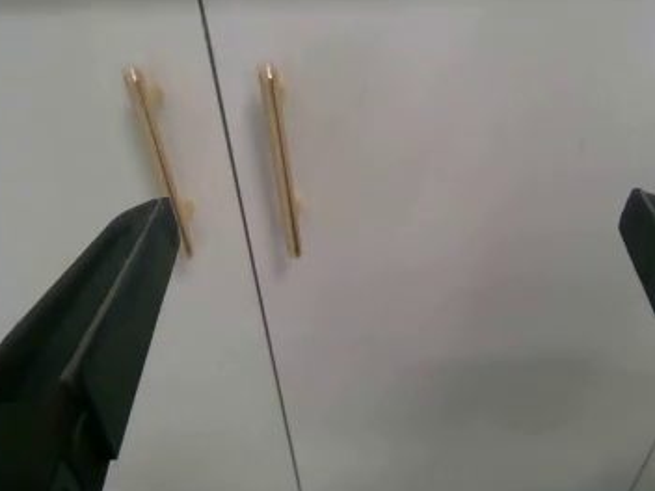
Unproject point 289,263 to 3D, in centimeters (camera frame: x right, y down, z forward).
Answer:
(-3.0, 1.4, 46.5)

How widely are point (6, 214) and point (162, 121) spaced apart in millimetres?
151

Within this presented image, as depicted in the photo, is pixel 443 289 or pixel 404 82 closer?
pixel 404 82

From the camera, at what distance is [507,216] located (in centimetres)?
42.6

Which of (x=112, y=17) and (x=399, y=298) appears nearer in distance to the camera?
(x=112, y=17)

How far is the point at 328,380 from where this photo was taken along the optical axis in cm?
57.3

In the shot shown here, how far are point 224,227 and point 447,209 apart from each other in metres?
0.161

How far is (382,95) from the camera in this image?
36.1 centimetres

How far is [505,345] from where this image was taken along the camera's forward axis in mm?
528

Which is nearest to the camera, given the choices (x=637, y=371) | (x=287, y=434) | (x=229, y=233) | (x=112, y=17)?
(x=112, y=17)

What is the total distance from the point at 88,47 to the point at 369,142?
173mm

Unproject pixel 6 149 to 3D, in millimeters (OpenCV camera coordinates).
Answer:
(-209, -62, 398)

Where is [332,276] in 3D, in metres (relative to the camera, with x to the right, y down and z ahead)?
(0.003, 0.024, 0.474)

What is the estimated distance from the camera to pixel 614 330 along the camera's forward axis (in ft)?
1.672

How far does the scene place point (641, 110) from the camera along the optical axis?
362 mm

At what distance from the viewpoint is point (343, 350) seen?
0.540 m

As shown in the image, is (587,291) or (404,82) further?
(587,291)

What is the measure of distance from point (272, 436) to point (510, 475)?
0.289 m

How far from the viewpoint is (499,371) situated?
55.4cm

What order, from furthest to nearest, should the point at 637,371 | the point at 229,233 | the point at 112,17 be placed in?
the point at 637,371
the point at 229,233
the point at 112,17

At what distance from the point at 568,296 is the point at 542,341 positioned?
2.33 inches

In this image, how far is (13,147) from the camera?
396 millimetres

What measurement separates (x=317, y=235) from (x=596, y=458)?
0.458m
